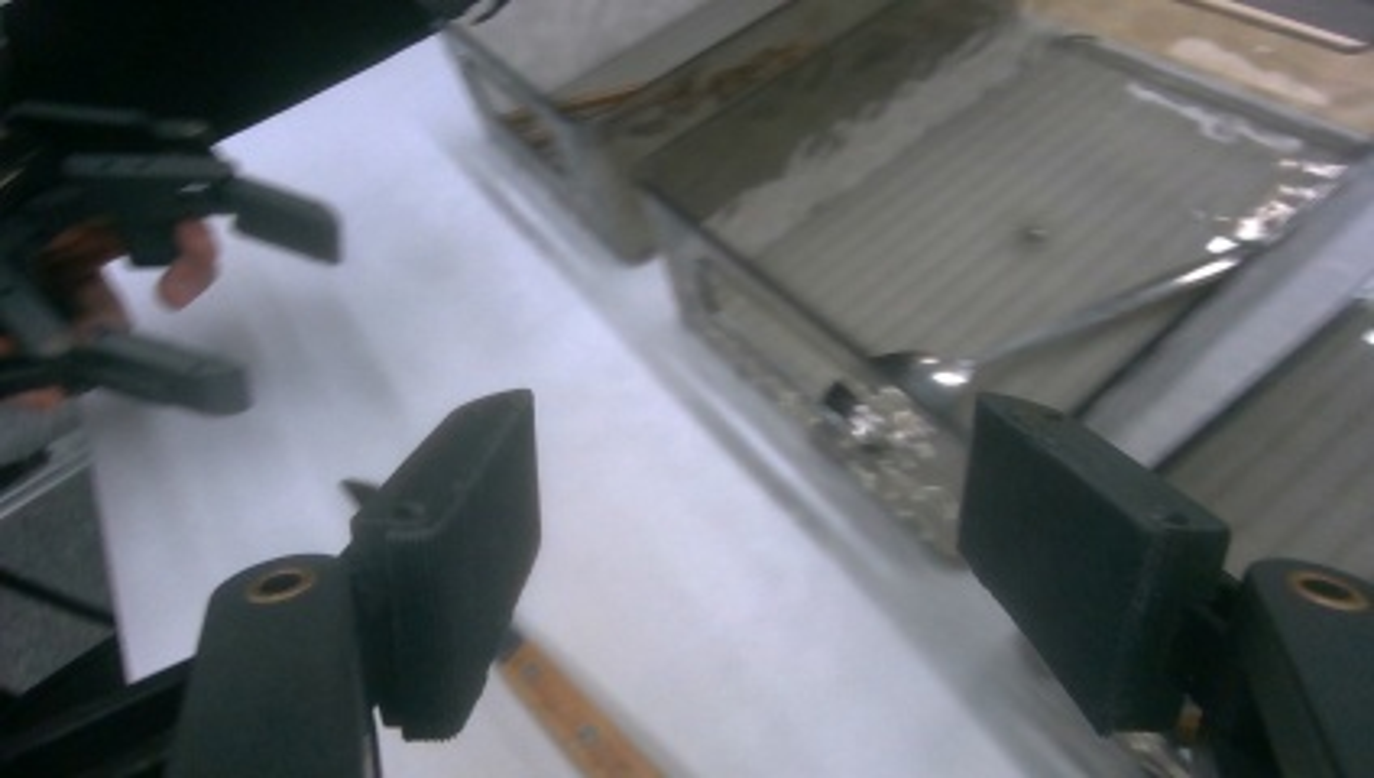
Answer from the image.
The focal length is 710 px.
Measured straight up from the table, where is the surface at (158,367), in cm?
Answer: 8.7 cm
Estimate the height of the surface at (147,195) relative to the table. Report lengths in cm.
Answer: 9.6 cm
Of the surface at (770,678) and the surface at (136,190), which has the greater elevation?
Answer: The surface at (136,190)
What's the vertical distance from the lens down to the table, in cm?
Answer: 22.7 cm
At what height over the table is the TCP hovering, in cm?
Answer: 12.8 cm
